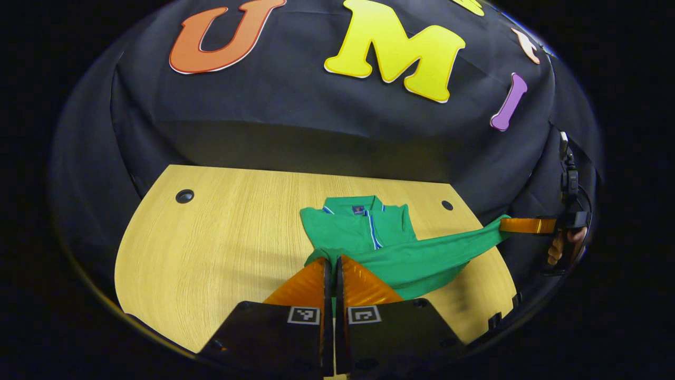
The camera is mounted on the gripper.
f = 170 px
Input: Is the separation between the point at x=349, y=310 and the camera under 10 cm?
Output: Yes
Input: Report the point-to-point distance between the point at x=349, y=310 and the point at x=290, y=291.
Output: ~4.3 cm
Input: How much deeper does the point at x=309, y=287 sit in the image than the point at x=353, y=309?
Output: ~2.8 cm
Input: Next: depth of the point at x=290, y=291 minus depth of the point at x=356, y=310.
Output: ~2.5 cm
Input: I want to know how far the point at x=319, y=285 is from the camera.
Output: ~9.3 cm
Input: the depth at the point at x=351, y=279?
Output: ~10.2 cm
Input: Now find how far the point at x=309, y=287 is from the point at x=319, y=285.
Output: ~0.7 cm
